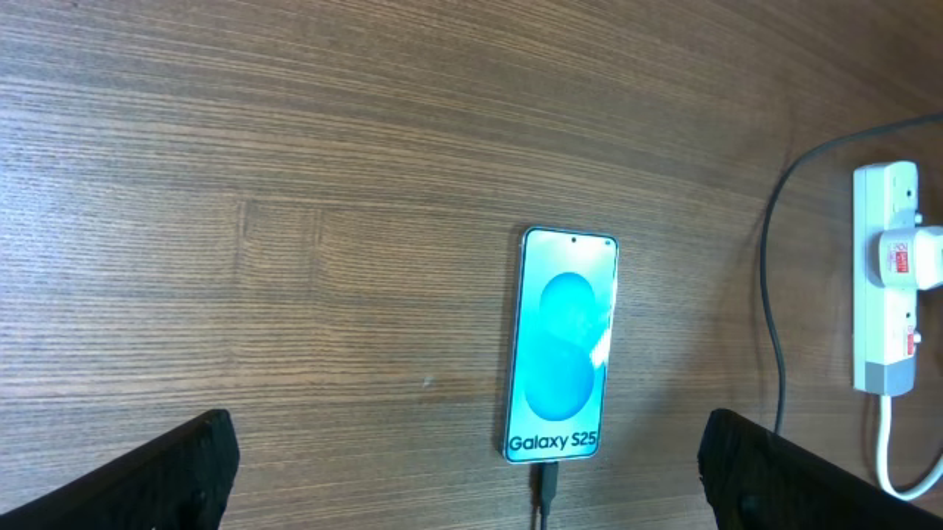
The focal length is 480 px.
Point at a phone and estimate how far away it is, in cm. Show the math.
Position in the image: (568, 258)
Opposite edges: (550, 460), (572, 232)
Apparent span = √((572 - 550)² + (460 - 232)²) = 229 px
Actual span ≈ 14.5 cm
Depth = focal length × actual span / apparent span = 480 × 14.5 / 229 = 30.4 cm
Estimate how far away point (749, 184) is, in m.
0.373
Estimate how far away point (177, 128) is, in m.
0.225
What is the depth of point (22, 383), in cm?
20.7
